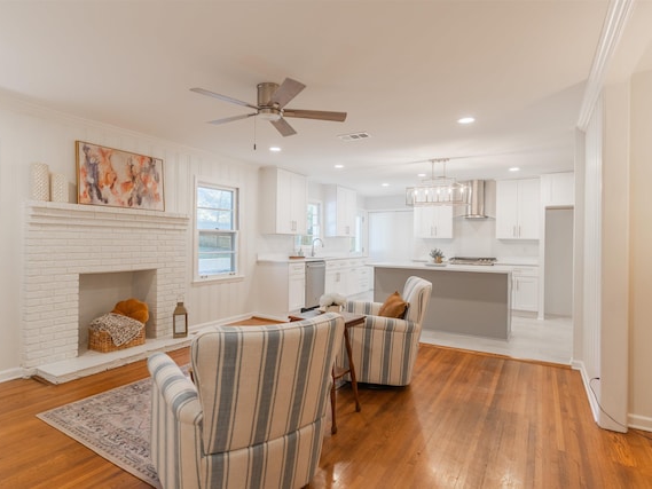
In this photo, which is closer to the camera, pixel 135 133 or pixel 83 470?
pixel 83 470

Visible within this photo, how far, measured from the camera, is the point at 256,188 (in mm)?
6190

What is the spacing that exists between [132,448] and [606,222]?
3491 mm

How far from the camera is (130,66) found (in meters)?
2.66

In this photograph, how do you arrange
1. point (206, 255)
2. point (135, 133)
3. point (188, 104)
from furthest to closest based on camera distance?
point (206, 255) > point (135, 133) > point (188, 104)

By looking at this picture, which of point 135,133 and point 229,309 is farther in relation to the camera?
point 229,309

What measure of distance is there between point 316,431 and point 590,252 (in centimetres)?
282

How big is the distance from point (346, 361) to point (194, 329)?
267 centimetres

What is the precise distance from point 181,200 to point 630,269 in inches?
188

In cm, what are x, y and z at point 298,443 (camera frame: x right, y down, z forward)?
(-13, 95, 177)

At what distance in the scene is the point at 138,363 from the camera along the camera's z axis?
387 cm

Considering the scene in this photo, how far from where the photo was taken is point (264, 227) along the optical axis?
622cm

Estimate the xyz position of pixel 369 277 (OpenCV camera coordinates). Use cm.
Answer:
(110, 84, 940)

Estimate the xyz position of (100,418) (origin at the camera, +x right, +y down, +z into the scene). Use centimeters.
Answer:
(-163, 126, 266)

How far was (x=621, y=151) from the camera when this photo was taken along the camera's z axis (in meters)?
2.57

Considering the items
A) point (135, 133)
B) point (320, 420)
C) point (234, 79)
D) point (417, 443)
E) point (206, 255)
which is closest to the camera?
point (320, 420)

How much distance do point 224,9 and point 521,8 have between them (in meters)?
1.58

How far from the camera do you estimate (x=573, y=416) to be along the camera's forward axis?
9.26ft

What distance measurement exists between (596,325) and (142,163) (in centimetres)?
481

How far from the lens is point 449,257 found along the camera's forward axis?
805 centimetres

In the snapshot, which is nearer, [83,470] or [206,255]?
[83,470]

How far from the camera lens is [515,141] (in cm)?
452

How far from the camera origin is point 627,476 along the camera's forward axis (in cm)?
209
